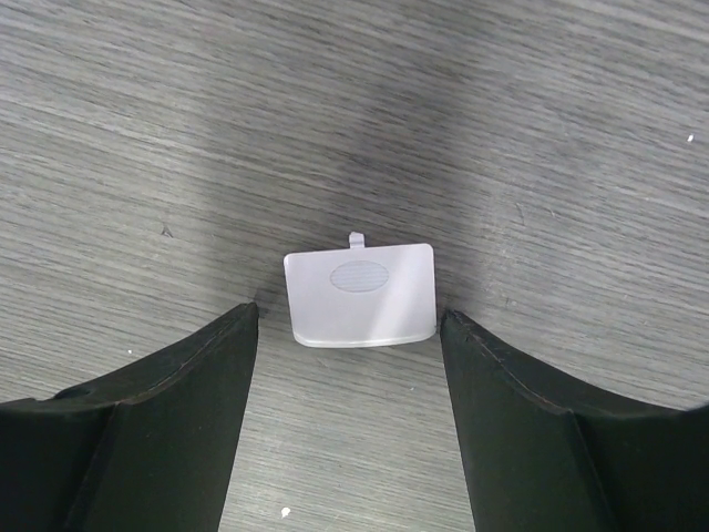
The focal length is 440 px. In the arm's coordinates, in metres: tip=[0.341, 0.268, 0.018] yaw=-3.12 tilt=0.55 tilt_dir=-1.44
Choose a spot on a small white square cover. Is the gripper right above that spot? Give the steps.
Small white square cover: pixel (360, 296)
Where the gripper would land: (348, 318)
Error right in the image ≈ 0.004 m
Error up in the image ≈ 0.011 m
Image right, in the arm's axes = (cos(yaw), sin(yaw)) = (cos(-3.12), sin(-3.12)) = (-1.000, -0.022)
Image up, in the arm's axes = (-sin(yaw), cos(yaw)) = (0.022, -1.000)
Move = error right × image right + error up × image up = 0.004 × (-1.000, -0.022) + 0.011 × (0.022, -1.000) = (-0.004, -0.011) m
New position = tip + move = (0.341, 0.268) + (-0.004, -0.011) = (0.337, 0.257) m
Length of the move = √((-0.004)² + (-0.011)²) = 0.012 m
Lined up (within 0.02 m)? 0.012 < 0.02, so yes
